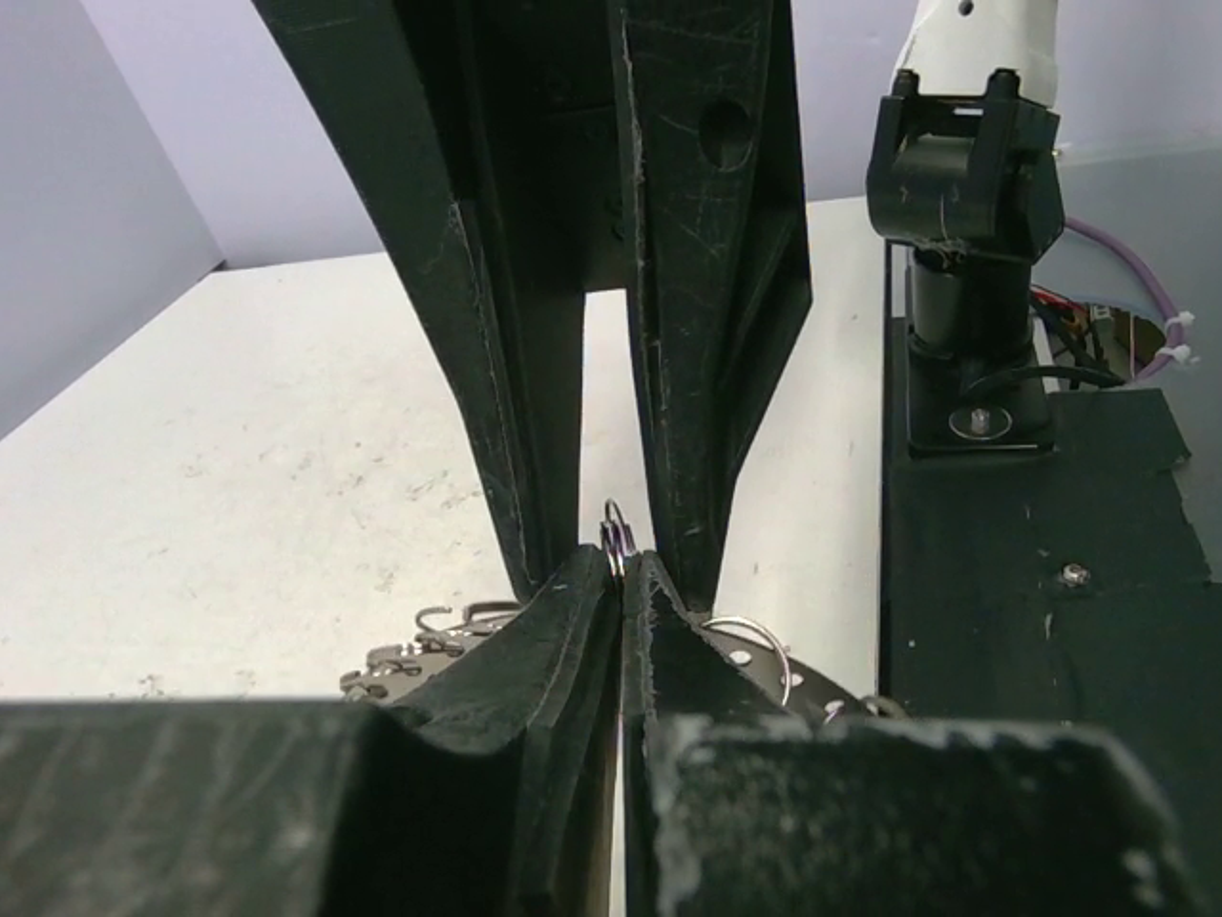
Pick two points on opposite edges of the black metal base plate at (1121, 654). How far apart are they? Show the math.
True span ≈ 13.8 cm
Opposite edges: (902, 701), (1215, 584)
Span in the image = √((1215 - 902)² + (701 - 584)²) = 334 px
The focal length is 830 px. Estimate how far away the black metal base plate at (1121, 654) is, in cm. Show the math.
Distance = focal length · true span / span in the image = 830 · 13.8 / 334 = 34.3 cm
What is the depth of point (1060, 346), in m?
0.48
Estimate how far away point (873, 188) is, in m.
0.41
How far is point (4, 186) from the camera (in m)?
0.71
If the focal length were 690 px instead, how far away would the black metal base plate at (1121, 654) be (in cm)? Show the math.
Distance = focal length · true span / span in the image = 690 · 13.8 / 334 = 28.5 cm
